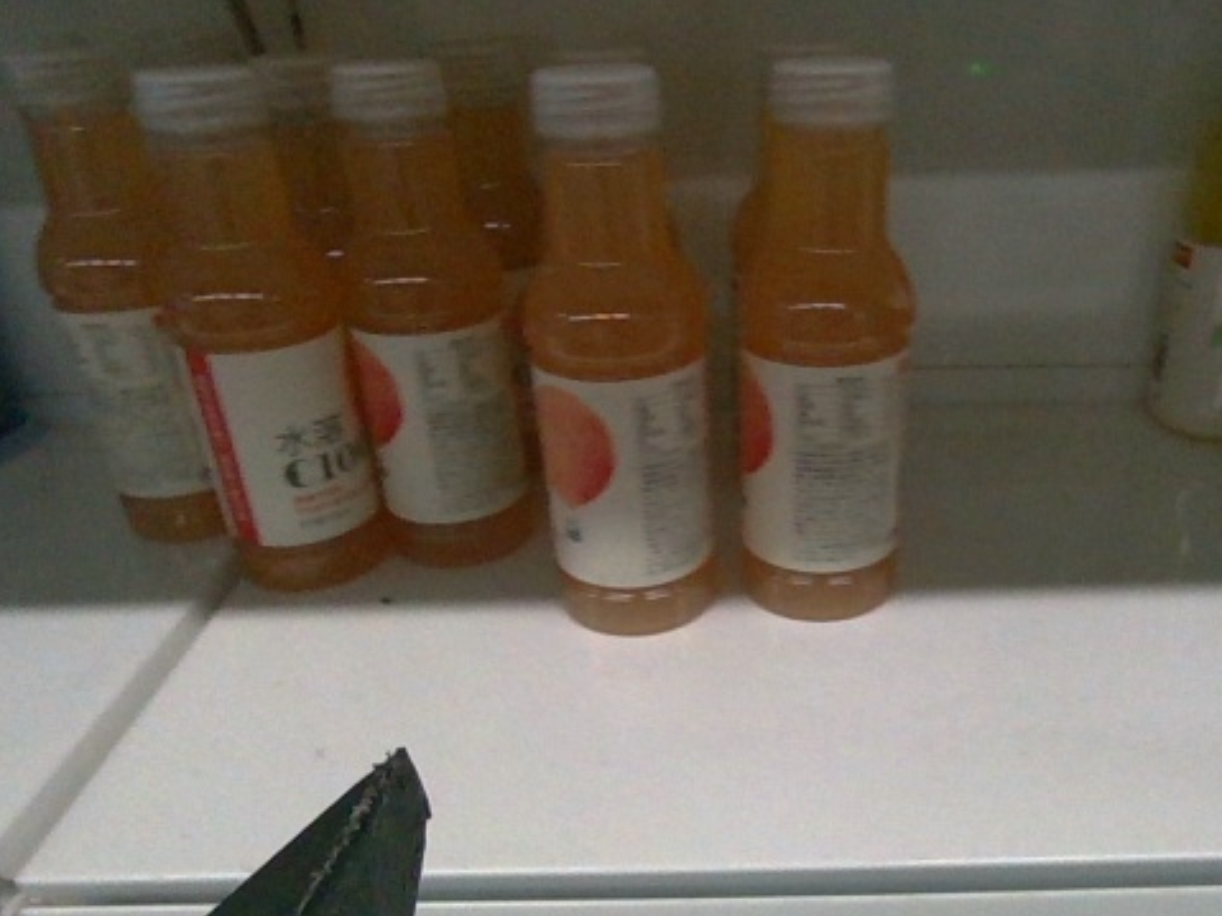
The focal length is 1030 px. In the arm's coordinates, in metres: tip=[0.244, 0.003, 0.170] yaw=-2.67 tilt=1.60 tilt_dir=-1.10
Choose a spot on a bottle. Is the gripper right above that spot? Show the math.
Bottle: pixel (827, 299)
Where the gripper would land: below the image
Gap right in the image ≈ 0.021 m
Gap up in the image ≈ 0.272 m
Image right, in the arm's axes = (cos(yaw), sin(yaw)) = (cos(-2.67), sin(-2.67)) = (-0.891, -0.454)
Image up, in the arm's axes = (-sin(yaw), cos(yaw)) = (0.454, -0.891)
Move = gap right × image right + gap up × image up = 0.021 × (-0.891, -0.454) + 0.272 × (0.454, -0.891) = (0.105, -0.252) m
New position = tip + move = (0.244, 0.003) + (0.105, -0.252) = (0.349, -0.249) m
Length of the move = √(0.105² + (-0.252)²) = 0.273 m
Lined up (within 0.02 m)? 0.273 ≥ 0.02, so no
